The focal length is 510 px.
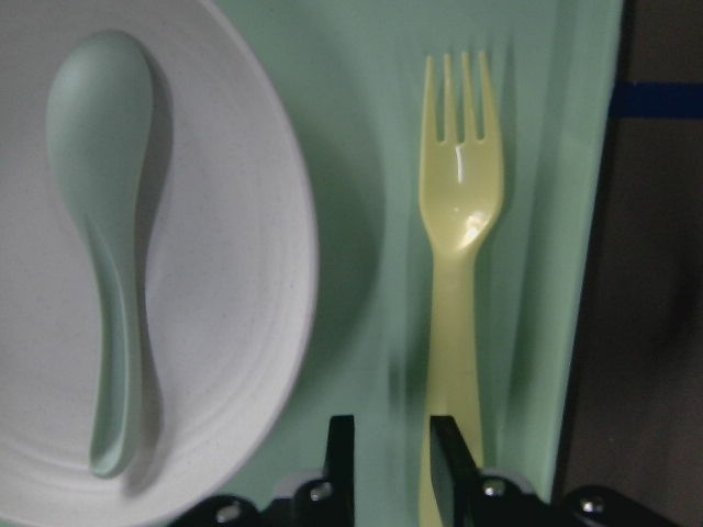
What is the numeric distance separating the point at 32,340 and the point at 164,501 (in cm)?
8.1

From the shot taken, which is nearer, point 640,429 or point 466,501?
point 466,501

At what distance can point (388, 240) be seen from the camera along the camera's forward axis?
6.55 inches

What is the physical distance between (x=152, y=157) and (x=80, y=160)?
0.87 inches

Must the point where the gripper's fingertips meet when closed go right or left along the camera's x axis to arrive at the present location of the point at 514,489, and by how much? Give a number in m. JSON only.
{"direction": "right", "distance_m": 0.024}

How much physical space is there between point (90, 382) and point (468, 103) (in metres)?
0.168

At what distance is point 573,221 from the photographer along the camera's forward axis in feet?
0.501

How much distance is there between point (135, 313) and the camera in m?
0.181

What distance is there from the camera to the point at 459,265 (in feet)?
0.521

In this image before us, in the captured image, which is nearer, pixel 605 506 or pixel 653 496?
pixel 605 506

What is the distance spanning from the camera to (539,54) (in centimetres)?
14.9

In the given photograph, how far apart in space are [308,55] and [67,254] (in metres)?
0.113

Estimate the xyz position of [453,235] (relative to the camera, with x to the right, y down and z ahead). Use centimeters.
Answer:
(3.1, -0.9, 15.8)

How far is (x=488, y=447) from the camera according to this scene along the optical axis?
0.170m

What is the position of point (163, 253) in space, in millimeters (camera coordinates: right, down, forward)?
(-66, -4, 179)

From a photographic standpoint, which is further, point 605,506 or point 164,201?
point 164,201

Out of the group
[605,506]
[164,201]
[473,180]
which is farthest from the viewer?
[164,201]

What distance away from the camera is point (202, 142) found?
170 millimetres

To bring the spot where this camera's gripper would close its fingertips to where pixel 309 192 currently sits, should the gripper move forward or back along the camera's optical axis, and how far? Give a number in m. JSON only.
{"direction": "back", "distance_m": 0.018}

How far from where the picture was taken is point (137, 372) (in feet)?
0.599

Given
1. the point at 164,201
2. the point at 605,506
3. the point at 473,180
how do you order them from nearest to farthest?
the point at 605,506 → the point at 473,180 → the point at 164,201

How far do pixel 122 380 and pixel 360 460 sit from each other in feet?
0.296

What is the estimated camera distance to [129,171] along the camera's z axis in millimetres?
170

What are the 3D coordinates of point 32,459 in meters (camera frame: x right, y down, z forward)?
(-0.121, 0.073, 0.191)

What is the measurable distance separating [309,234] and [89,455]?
0.116 m

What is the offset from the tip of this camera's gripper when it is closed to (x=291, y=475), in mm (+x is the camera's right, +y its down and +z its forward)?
(-33, 15, 16)

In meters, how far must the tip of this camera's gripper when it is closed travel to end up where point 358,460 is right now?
0.025
